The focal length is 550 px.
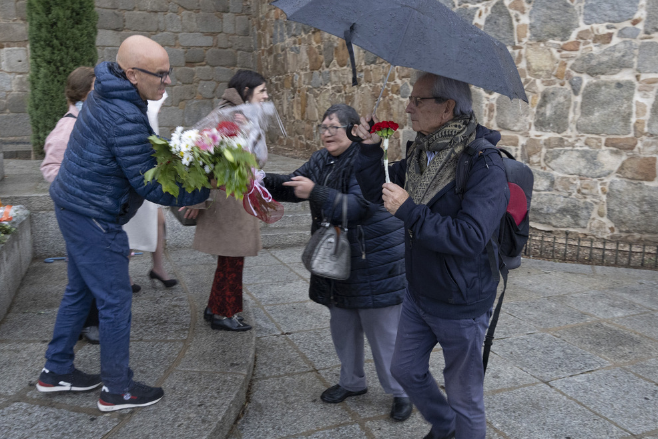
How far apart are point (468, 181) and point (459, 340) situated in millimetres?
676

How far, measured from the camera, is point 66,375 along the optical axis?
2.89 metres

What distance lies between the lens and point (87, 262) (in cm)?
265

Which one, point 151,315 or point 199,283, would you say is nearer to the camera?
point 151,315

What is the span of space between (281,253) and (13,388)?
3676 millimetres

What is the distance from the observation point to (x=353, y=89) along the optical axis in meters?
8.99

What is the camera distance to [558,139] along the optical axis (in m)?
6.44

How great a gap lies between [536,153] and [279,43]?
6749mm

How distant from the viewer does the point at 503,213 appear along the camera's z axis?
2245mm

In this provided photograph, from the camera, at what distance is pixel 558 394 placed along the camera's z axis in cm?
336

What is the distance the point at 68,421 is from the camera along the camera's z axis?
2628 millimetres

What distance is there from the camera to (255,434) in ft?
9.51

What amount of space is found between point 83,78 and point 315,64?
6824 millimetres

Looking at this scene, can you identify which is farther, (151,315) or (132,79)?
(151,315)

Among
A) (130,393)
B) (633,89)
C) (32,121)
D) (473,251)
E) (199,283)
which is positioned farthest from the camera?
(32,121)

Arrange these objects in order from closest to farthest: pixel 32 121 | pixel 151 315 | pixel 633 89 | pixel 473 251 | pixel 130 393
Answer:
pixel 473 251 < pixel 130 393 < pixel 151 315 < pixel 633 89 < pixel 32 121

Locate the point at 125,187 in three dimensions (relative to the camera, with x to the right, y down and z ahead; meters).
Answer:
(-0.98, -0.15, 2.63)

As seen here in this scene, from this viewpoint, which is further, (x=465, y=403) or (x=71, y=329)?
(x=71, y=329)

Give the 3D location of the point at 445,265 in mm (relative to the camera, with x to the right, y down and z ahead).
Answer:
(485, 192, 2304)

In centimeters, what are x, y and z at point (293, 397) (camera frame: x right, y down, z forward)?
(-21, 105, 326)

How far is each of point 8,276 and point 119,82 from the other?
2.42m

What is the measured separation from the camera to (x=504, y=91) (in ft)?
6.78

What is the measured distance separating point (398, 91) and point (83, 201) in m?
6.01
